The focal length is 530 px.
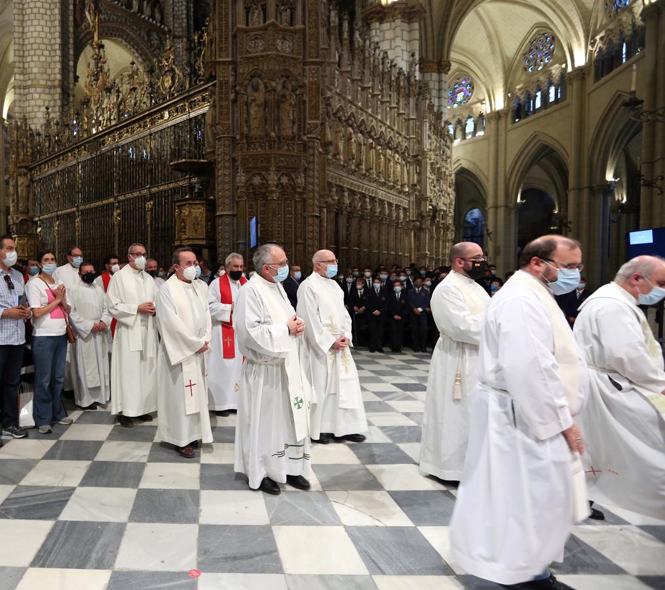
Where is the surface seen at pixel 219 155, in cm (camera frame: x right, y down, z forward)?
(-232, -287, 1086)

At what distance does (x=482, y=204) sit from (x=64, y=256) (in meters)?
27.8

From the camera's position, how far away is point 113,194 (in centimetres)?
1515

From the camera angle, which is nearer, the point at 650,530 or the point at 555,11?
the point at 650,530

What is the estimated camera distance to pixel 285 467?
3.95m

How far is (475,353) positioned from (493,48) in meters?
30.5

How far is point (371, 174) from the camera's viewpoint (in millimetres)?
14391

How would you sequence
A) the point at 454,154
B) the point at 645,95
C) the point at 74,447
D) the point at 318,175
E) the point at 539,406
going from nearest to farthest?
the point at 539,406 → the point at 74,447 → the point at 318,175 → the point at 645,95 → the point at 454,154

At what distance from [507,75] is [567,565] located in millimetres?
31482

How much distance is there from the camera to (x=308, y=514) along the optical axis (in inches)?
139

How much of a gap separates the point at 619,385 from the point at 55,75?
22305mm

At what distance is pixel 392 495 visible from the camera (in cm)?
387

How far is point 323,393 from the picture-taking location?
514cm

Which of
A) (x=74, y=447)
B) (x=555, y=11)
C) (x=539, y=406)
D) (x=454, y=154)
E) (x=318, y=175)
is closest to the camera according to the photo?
(x=539, y=406)

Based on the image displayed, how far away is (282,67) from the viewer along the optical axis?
35.2 ft

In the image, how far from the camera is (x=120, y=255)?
1491 cm

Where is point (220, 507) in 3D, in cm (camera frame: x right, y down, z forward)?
(-77, 146, 361)

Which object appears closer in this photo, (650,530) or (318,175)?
(650,530)

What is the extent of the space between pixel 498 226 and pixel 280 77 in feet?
72.4

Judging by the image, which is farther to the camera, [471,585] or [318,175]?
[318,175]

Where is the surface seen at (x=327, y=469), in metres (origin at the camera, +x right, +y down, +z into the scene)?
(-0.04, 1.46, 4.43)

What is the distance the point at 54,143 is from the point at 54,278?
1525 centimetres

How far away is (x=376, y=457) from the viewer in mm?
4691
